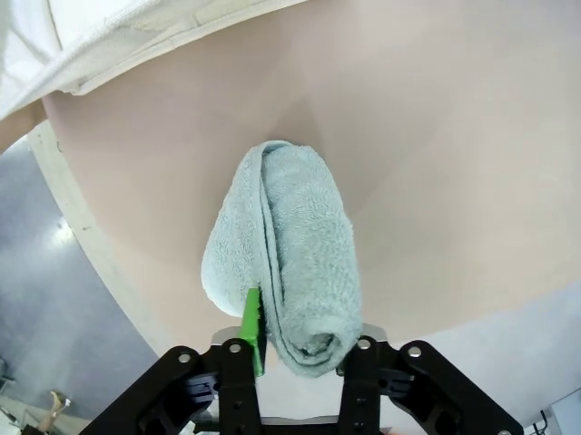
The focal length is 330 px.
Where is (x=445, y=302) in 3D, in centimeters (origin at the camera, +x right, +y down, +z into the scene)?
(18.1, 9.4, 34.5)

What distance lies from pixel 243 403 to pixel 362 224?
242 millimetres

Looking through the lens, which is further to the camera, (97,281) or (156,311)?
(97,281)

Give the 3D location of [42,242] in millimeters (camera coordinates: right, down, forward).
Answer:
(-1385, 120, 1477)

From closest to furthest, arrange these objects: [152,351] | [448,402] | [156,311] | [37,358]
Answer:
1. [448,402]
2. [156,311]
3. [152,351]
4. [37,358]

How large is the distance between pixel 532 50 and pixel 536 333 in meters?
2.019

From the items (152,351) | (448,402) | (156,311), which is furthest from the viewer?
(152,351)

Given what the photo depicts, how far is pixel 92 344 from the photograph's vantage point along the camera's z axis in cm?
185.7

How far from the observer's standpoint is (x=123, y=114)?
0.873ft

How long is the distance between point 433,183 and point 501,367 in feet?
6.917

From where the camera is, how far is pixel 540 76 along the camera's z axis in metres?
0.218

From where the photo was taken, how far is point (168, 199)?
0.306 metres

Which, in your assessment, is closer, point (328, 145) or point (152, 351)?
point (328, 145)

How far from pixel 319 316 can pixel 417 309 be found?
0.929 feet

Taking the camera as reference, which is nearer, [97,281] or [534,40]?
[534,40]

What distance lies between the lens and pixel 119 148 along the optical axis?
0.925 ft

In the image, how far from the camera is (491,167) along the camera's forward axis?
0.873 ft

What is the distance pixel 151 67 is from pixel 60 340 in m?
2.497

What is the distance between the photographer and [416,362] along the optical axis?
0.095 meters

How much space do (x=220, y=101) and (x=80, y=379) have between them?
2.915 m

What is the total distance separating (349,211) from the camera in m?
0.299

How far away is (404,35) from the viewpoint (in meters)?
0.221

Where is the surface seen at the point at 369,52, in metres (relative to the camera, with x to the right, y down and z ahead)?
(0.063, -0.133, 0.231)
